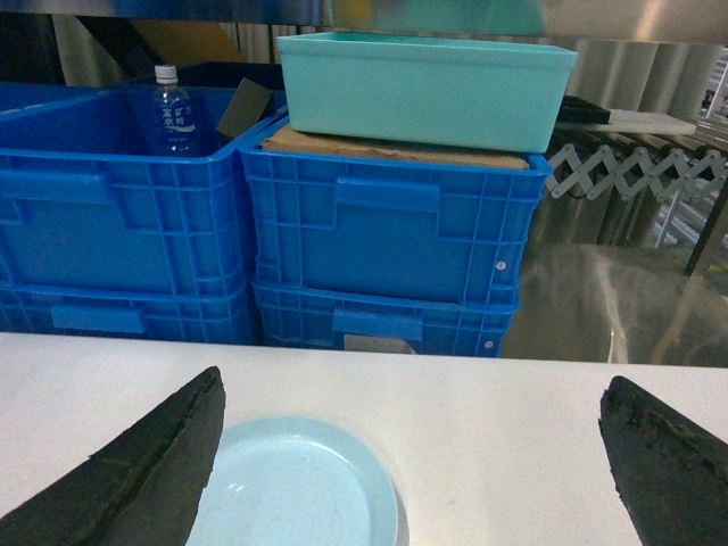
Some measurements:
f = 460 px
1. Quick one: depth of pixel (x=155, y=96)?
71.8 centimetres.
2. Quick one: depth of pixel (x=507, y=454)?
39.8 centimetres.
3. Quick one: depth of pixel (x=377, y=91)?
49.4 centimetres.
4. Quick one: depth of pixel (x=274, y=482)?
36.2 centimetres.
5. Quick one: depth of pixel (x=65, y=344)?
50.3 centimetres.
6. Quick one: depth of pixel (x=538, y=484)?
37.1 centimetres.
